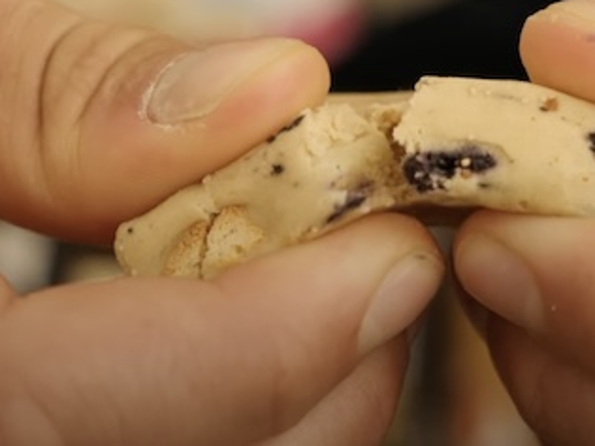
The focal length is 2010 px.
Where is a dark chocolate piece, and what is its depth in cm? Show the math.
Location: (445, 166)
Edge pixels: (403, 174), (496, 159)
Apparent size = √((496 − 403)² + (174 − 159)²) = 94 px
Actual size ≈ 1.0 cm
Depth = focal length × actual size ÷ apparent size = 2010 × 1.0 ÷ 94 = 21.4 cm
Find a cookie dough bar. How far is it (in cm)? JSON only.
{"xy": [415, 174], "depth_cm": 21.6}
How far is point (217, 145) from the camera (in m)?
0.220
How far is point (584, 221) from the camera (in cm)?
21.6
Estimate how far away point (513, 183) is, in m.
0.217
